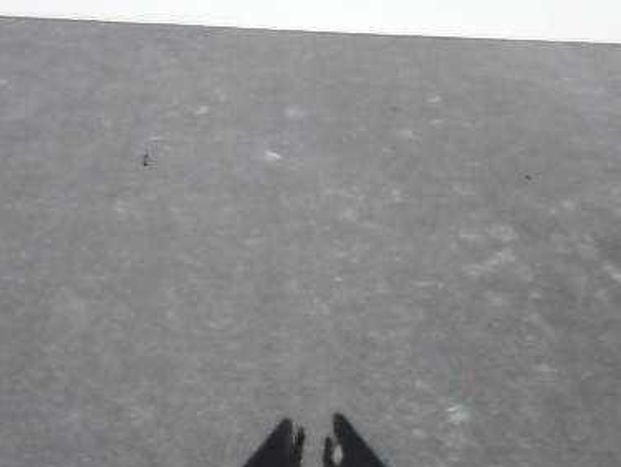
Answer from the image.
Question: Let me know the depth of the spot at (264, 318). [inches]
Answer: Roughly 13.2 inches.

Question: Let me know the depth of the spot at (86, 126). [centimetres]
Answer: Roughly 49.9 centimetres.

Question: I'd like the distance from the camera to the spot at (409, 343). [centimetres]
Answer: Roughly 32.8 centimetres.

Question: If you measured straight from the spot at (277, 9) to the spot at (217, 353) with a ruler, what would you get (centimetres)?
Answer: Roughly 47.1 centimetres.

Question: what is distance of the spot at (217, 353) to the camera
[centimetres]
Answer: Roughly 31.3 centimetres.

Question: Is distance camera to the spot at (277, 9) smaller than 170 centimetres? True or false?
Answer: True.

